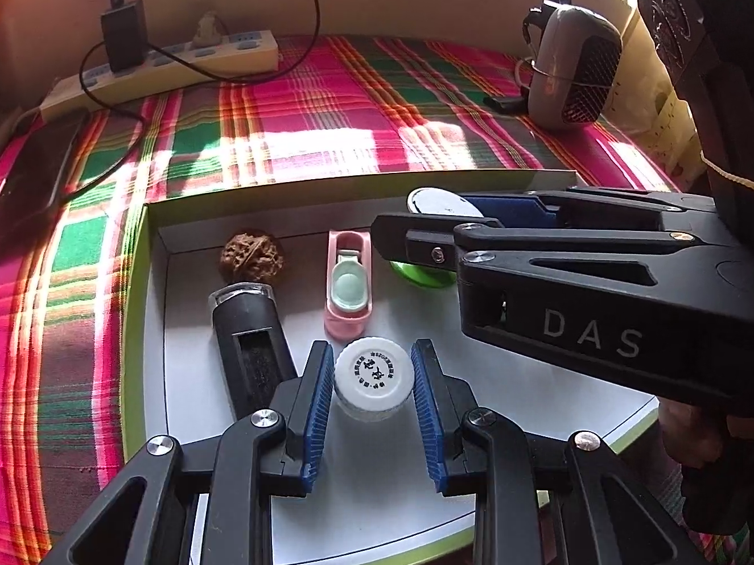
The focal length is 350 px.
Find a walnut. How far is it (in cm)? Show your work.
Location: (251, 256)
Edges: (219, 258), (284, 258)
Span in the image = 284 - 219 = 65 px
True span ≈ 2.7 cm
Distance from the camera = focal length × true span / span in the image = 350 × 2.7 / 65 = 14.5 cm
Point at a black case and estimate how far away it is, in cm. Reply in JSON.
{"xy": [251, 347], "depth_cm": 11.2}
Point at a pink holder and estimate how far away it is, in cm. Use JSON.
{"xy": [349, 293], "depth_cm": 13.2}
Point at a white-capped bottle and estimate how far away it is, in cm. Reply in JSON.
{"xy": [374, 376], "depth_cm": 11.3}
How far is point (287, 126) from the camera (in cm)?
23.5
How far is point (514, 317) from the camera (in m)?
0.063
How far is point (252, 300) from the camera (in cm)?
12.3
